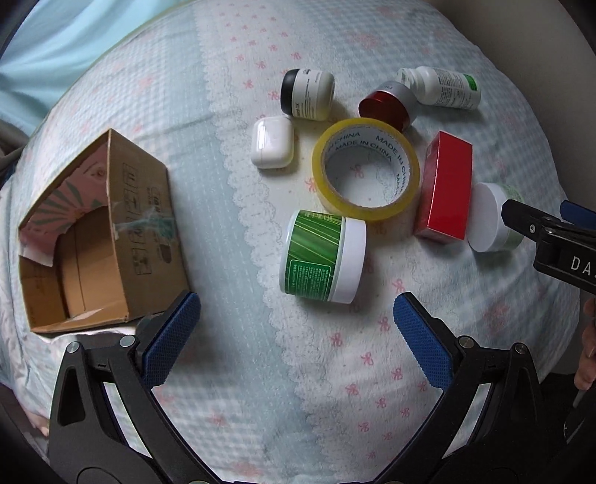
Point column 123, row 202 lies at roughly 0.145 m from the camera.
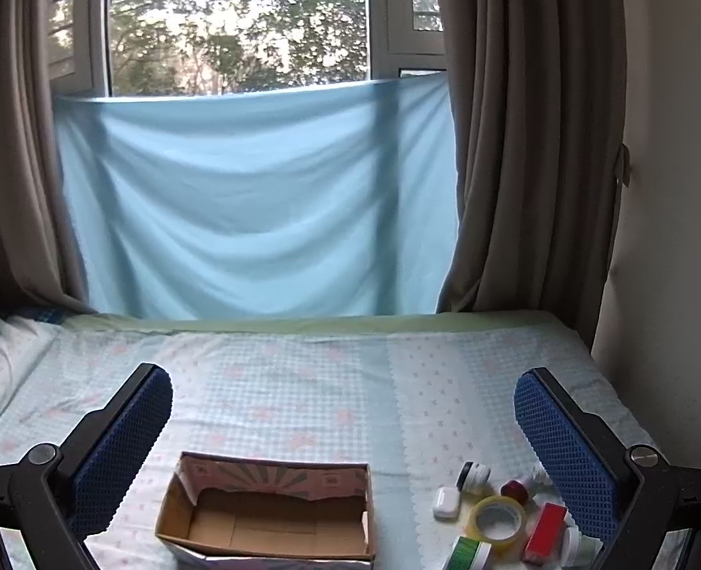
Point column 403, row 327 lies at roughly 1.058 m from the camera.
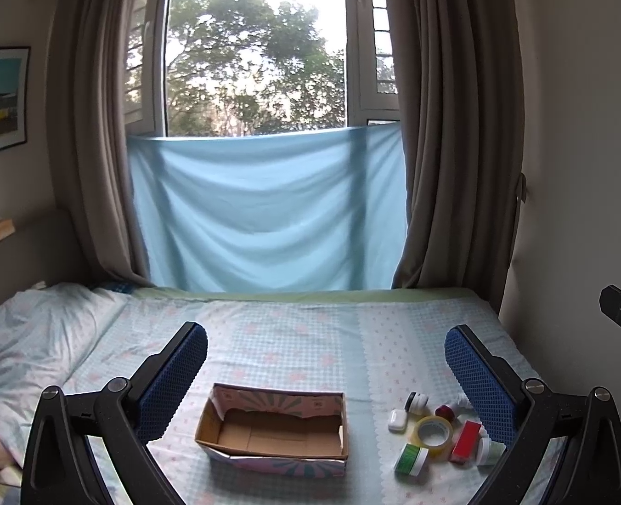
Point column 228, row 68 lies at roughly 0.993 m from the camera.
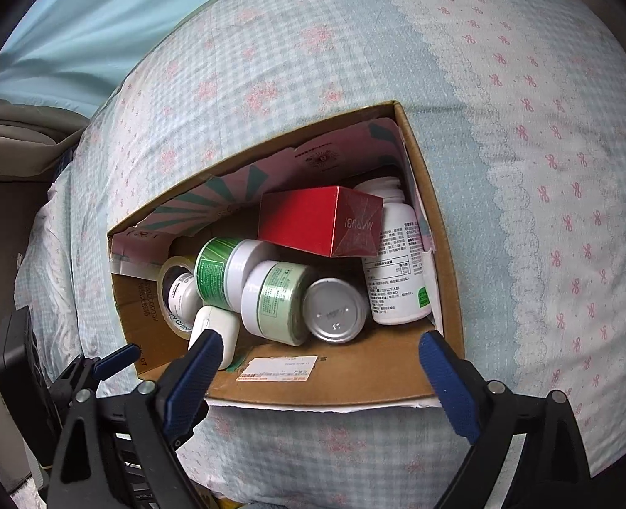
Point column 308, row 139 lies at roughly 0.142 m from the camera.
